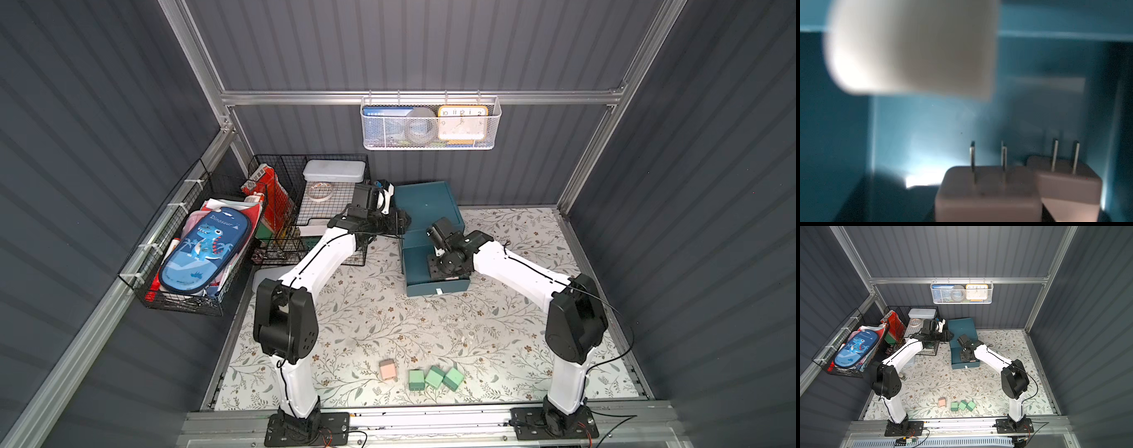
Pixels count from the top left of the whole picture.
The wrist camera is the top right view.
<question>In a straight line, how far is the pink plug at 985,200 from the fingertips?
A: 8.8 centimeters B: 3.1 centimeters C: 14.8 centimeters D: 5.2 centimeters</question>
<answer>B</answer>
